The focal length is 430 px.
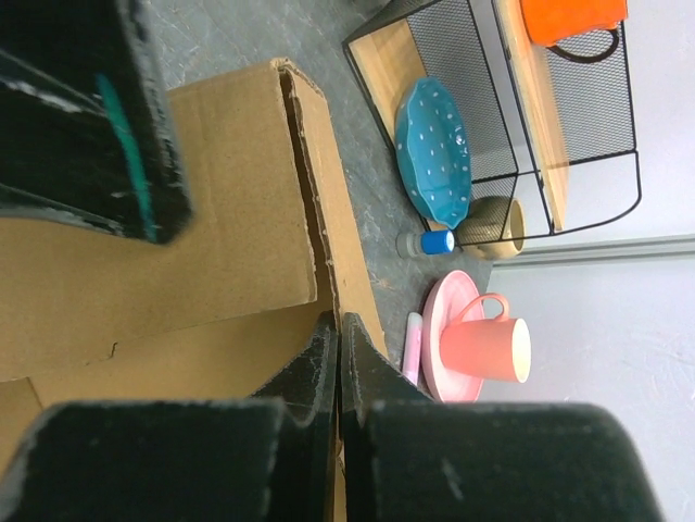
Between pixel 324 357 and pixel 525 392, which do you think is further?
pixel 525 392

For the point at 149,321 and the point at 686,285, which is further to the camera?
the point at 686,285

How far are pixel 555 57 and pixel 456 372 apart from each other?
429 millimetres

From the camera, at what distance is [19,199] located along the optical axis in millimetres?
76

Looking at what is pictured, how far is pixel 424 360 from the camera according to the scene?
52.6 cm

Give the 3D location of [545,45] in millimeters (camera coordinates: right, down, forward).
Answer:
(213, -231, 448)

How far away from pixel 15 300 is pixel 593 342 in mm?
719

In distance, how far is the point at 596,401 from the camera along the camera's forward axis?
0.581 metres

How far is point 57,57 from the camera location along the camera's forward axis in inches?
2.42

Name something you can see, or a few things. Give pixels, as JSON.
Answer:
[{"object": "box wall", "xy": [358, 271]}]

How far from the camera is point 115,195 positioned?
0.280ft

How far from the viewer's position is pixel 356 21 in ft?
1.581

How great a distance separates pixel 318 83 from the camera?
41.8 cm

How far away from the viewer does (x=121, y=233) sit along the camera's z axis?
3.75 inches

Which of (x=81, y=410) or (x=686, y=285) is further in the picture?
(x=686, y=285)

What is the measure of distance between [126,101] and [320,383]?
62 mm

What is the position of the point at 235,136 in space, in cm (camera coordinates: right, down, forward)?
(-2.8, -3.2, 10.8)

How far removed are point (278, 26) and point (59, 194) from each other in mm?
358
